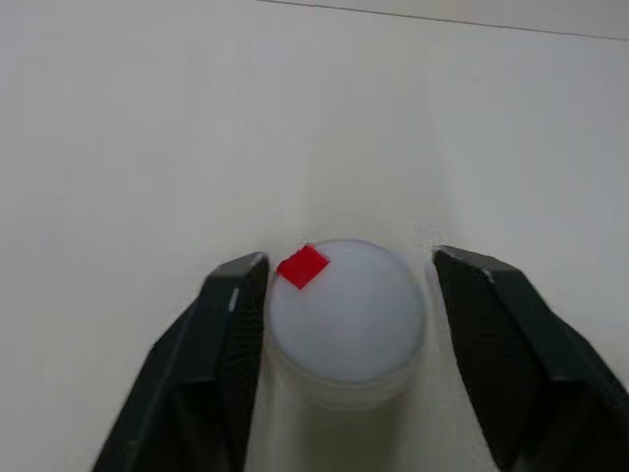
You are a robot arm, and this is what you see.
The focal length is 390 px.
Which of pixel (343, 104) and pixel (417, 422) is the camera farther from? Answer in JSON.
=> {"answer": "pixel (343, 104)"}
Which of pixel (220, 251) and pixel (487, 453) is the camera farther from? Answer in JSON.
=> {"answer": "pixel (220, 251)"}
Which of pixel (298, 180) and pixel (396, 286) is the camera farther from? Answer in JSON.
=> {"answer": "pixel (298, 180)"}
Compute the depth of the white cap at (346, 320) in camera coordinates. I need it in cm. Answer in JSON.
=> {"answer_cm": 8.3}
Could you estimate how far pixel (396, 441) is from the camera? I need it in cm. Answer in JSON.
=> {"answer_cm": 8.2}
